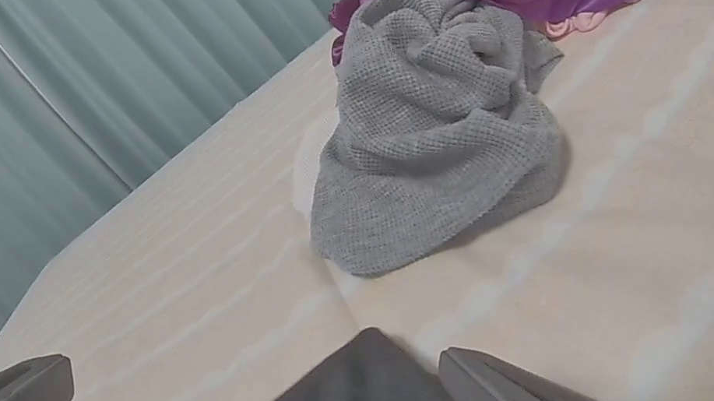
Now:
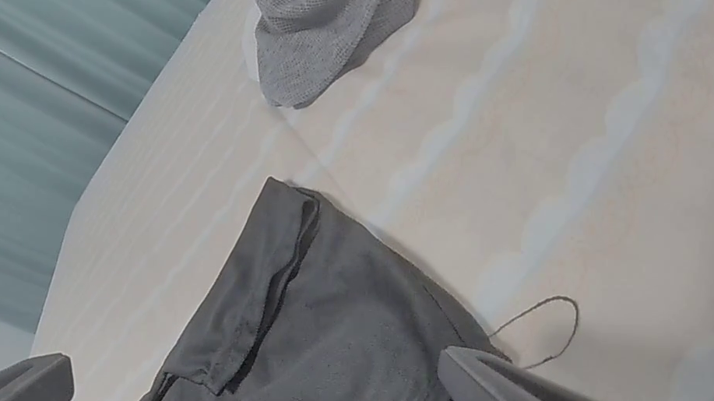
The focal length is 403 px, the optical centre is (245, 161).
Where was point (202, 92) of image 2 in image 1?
[222, 195]
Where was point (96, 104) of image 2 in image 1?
[105, 163]
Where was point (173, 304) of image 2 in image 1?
out of view
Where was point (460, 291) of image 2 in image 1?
out of view
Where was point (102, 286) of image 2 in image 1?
hidden
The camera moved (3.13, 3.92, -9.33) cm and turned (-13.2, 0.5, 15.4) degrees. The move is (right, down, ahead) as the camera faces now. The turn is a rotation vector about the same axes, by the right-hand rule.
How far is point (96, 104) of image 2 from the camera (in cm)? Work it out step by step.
Same point in image 1: (105, 163)
Lens distortion: small
Corrected for the turn = (105, 163) rotated by (13.2, -0.5, -15.4) degrees = (92, 108)
Disparity in x = 92 - 96 = -4 px, too small to triangulate
Depth by eye ≈ 159.3 cm
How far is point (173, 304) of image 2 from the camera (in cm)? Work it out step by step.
Same point in image 1: out of view, so can't triangulate
Depth by eye ≈ 35.8 cm
